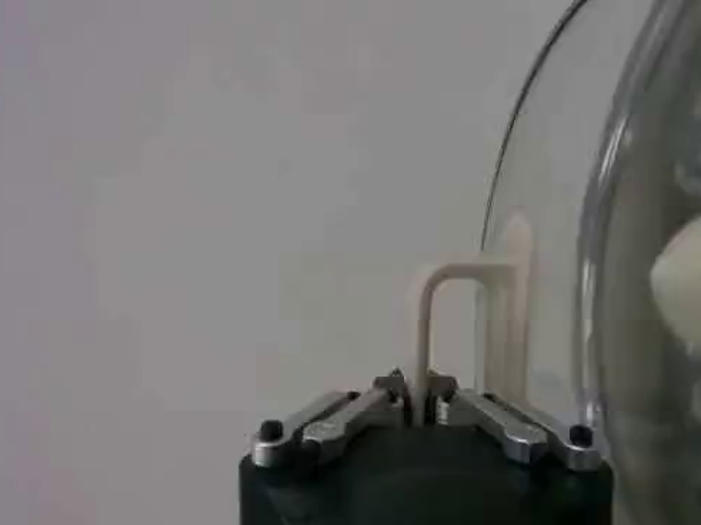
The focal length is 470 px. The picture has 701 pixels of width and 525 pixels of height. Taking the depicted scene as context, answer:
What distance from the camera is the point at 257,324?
1.741ft

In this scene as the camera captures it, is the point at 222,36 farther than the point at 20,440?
No

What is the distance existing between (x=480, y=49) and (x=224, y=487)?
22.22 inches

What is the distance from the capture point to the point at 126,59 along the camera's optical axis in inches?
20.06

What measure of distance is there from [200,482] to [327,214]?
35.6cm

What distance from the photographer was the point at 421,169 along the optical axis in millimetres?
482

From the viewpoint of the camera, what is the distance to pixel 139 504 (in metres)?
0.581

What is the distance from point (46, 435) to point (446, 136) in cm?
56.8

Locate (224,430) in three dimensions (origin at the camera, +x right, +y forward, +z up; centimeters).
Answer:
(-14.4, 55.9, -19.5)

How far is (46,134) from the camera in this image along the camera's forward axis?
517mm

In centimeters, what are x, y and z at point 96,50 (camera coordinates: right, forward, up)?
(-26.3, 51.2, 22.1)

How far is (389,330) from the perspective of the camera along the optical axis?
20.43 inches

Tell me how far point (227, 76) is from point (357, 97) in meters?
0.138

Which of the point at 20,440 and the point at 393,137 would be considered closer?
the point at 393,137

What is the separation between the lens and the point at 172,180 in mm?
510

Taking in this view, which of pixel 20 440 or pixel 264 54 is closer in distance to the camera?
pixel 264 54

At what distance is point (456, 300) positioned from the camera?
0.509 meters

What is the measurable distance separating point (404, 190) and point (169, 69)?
277mm

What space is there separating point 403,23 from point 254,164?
0.686ft

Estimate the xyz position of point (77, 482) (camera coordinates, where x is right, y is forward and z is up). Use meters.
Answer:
(-0.321, 0.582, -0.261)

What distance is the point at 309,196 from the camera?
497 mm
